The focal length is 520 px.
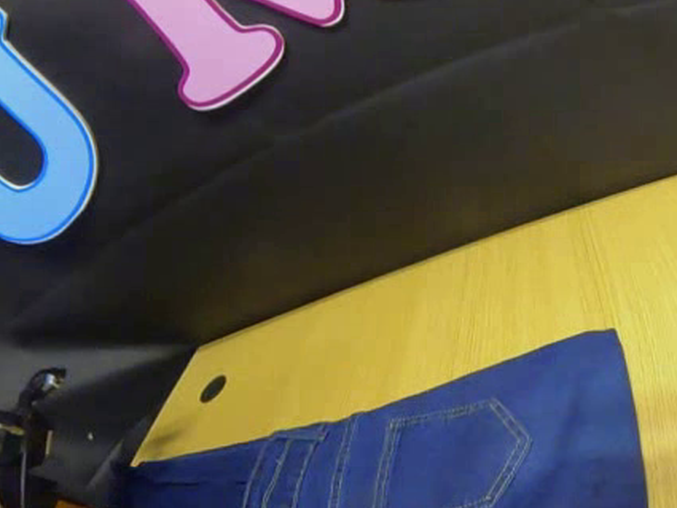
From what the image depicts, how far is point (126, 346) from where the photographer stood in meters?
0.780

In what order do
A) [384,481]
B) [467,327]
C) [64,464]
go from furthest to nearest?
[64,464] → [467,327] → [384,481]

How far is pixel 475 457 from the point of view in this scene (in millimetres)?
322

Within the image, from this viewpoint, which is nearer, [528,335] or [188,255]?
[528,335]

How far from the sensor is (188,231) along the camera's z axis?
2.016 feet

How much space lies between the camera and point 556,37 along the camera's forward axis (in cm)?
39.3

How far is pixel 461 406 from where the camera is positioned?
14.62 inches

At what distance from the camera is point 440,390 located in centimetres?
40.1

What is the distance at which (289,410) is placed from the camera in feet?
1.830

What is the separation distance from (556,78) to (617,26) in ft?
0.280

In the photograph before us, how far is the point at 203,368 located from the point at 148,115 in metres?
0.465

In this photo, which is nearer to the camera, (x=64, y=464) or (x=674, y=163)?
(x=674, y=163)

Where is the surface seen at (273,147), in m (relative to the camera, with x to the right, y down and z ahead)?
(-0.070, -0.129, 0.528)

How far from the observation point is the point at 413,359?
49.6 cm

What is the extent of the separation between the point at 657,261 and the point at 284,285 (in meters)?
0.450

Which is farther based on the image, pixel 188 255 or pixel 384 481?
pixel 188 255

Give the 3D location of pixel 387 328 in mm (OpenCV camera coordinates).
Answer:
(55, 95, 566)

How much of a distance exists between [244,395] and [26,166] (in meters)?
0.450

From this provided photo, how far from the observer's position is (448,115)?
47.1 cm

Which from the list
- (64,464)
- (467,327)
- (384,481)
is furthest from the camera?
(64,464)

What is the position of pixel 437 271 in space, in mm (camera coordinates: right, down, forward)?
(116, 22, 594)

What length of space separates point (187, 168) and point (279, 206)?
0.386ft

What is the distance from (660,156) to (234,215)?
0.478m
